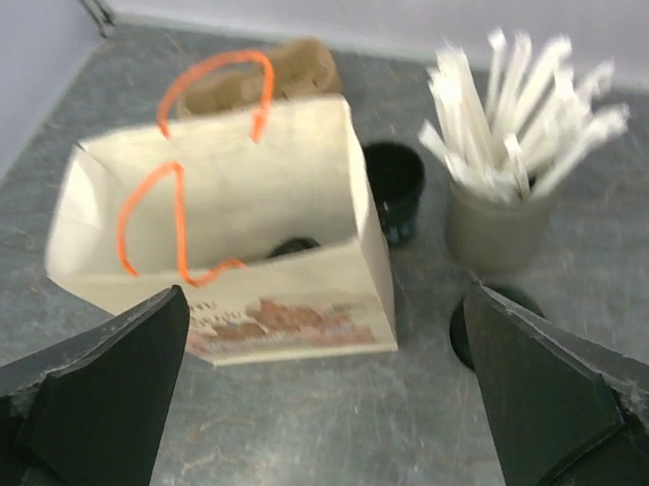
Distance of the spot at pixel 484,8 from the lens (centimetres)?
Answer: approximately 61.9 centimetres
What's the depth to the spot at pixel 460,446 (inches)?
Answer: approximately 18.6 inches
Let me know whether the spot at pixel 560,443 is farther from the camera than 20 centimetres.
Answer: no
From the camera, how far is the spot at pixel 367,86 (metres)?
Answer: approximately 0.696 metres
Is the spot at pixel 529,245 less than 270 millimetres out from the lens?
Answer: no
